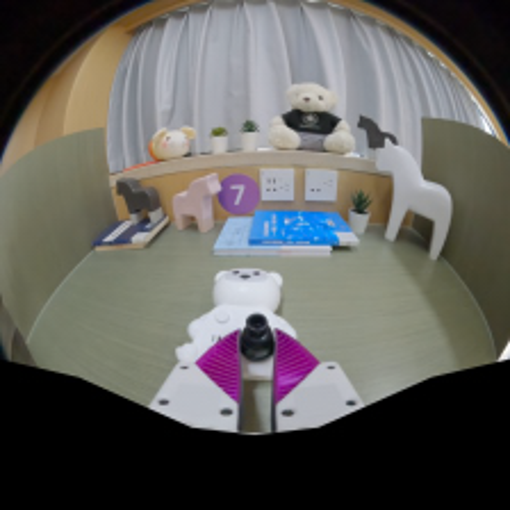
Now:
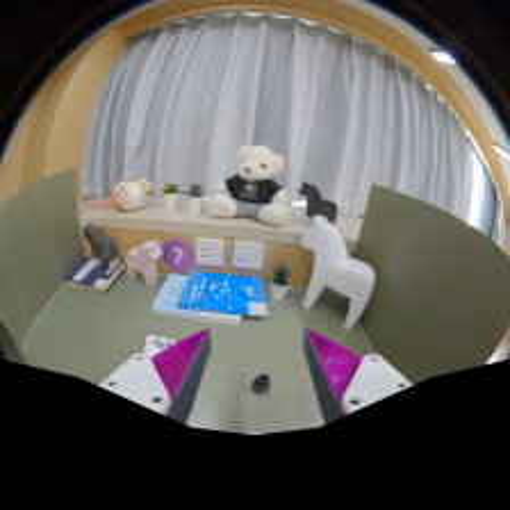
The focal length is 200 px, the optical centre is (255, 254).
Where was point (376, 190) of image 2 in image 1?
[428, 122]
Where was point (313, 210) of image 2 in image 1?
[374, 142]
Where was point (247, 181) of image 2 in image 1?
[306, 112]
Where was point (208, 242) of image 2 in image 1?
[275, 172]
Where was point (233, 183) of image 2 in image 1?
[290, 117]
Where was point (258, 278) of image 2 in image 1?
[333, 213]
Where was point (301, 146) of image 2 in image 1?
[342, 95]
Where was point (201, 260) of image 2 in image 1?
[268, 195]
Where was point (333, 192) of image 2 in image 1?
hidden
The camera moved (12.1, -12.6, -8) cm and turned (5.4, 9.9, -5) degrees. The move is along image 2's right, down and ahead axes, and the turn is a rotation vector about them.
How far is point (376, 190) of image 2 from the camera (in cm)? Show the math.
Match in image 1: (428, 122)
Lens distortion: too large to triangulate
Depth by eye ≈ 47.5 cm
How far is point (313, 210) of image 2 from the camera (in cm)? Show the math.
Match in image 1: (374, 142)
Lens distortion: too large to triangulate
Depth by eye ≈ 62.5 cm
